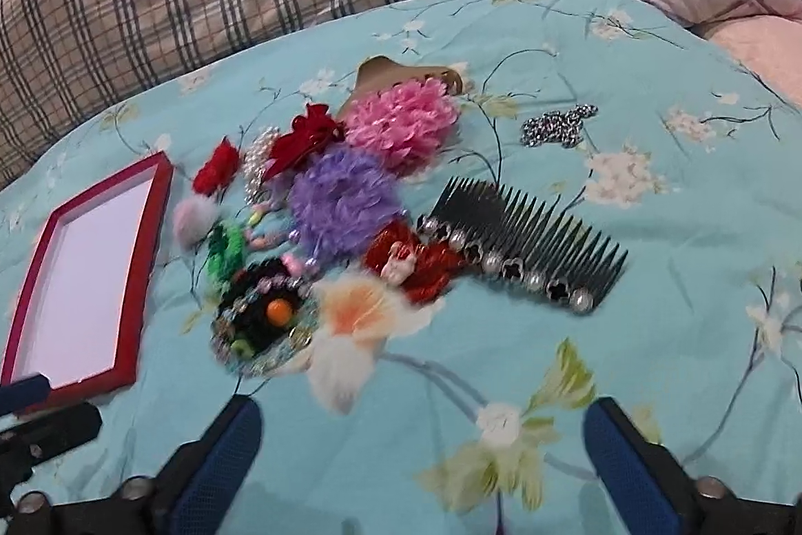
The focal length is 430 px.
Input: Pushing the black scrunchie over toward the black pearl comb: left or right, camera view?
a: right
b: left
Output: a: right
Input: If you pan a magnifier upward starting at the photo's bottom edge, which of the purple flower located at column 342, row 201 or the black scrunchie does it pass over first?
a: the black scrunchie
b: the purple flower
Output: a: the black scrunchie
